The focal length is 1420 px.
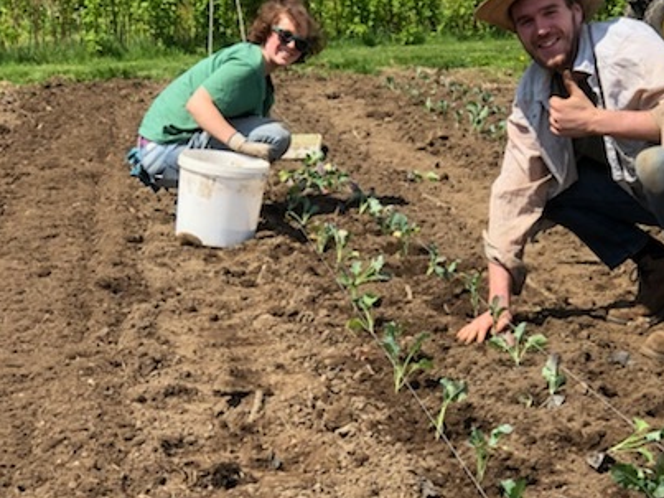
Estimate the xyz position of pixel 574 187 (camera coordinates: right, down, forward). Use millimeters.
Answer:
(947, -242, 5527)

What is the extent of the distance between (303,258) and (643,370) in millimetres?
2033

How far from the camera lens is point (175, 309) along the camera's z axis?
6009 mm

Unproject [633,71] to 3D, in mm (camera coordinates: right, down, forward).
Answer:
(1012, -595, 4753)

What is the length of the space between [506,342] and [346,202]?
280 centimetres

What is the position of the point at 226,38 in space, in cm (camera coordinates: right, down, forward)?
(-112, -224, 1543)

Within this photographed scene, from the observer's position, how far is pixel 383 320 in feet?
18.7

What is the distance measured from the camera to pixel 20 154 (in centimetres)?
933

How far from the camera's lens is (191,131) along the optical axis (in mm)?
7227

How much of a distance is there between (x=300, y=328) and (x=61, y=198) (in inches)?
109

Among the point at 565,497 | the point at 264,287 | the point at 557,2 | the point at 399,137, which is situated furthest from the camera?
the point at 399,137

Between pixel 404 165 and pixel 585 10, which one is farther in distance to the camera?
pixel 404 165

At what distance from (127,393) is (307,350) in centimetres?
76

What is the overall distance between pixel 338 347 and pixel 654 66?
5.24ft

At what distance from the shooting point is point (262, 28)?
22.2 feet

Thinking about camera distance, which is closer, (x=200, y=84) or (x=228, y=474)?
(x=228, y=474)

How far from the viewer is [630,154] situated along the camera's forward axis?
5145 mm

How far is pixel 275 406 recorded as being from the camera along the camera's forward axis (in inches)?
193

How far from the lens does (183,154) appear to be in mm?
6680

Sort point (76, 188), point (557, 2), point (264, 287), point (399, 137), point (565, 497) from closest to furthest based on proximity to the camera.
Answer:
point (565, 497)
point (557, 2)
point (264, 287)
point (76, 188)
point (399, 137)

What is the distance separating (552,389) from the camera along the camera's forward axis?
15.2ft

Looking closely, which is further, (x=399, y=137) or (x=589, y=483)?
(x=399, y=137)

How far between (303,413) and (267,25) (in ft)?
8.14
